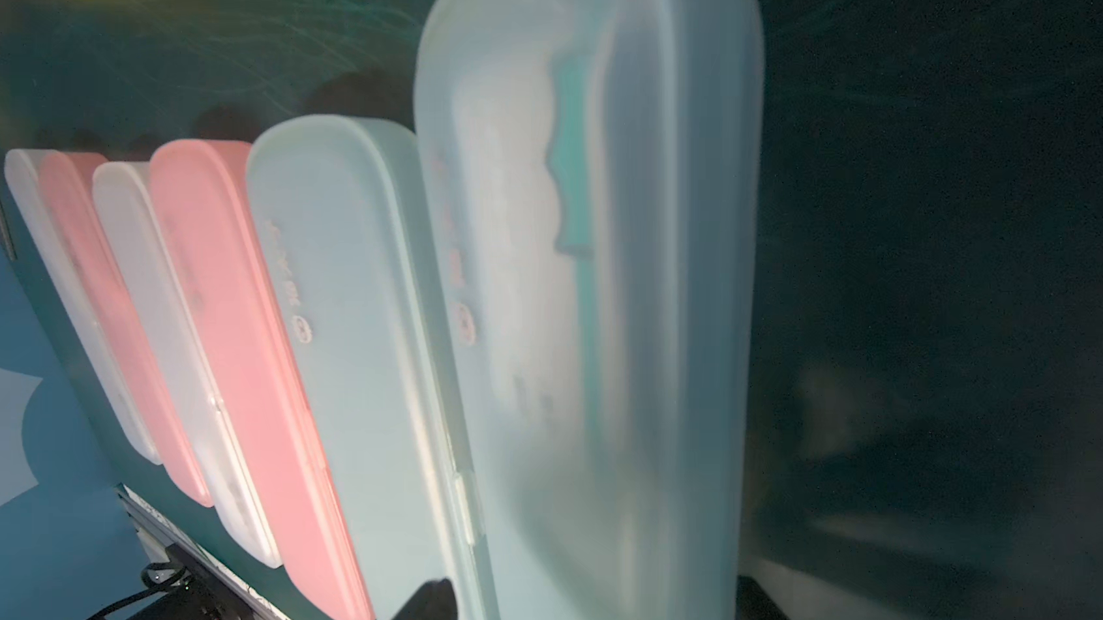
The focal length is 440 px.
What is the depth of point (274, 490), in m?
0.21
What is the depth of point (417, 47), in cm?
11.0
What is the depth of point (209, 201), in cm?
15.8
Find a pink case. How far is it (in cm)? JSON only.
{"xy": [197, 169], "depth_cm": 15.5}
